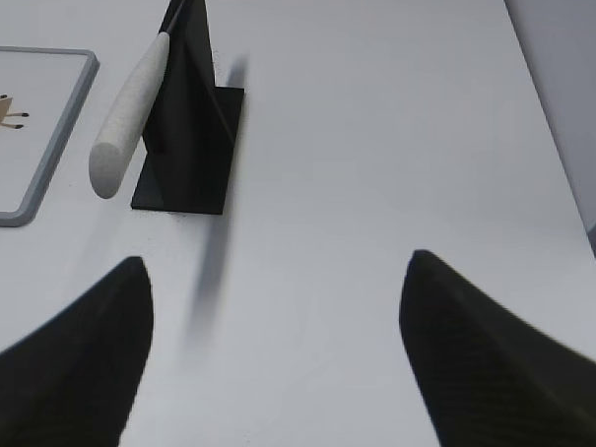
For the fingertips to be even with the handle at pixel (129, 112), the arm must advance 17.9 centimetres.
The sideways correction needed to align the end effector with the handle at pixel (129, 112) is 8.4 centimetres to the left.
